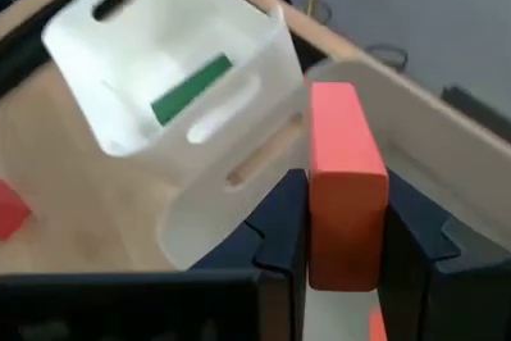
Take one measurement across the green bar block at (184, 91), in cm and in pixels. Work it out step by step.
Actual span ≈ 7.6 cm
Endpoints: (157, 115), (226, 56)
Span in the image = √((226 − 157)² + (115 − 56)²) = 91 px
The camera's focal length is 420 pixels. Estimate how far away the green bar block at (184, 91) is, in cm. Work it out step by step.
Distance = focal length × actual span ÷ span in the image = 420 × 7.6 ÷ 91 = 35.1 cm
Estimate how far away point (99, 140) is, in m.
0.243
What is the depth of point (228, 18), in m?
0.384
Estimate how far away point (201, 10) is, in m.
0.410
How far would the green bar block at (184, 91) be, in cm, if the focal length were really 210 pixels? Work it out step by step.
Distance = focal length × actual span ÷ span in the image = 210 × 7.6 ÷ 91 = 17.5 cm
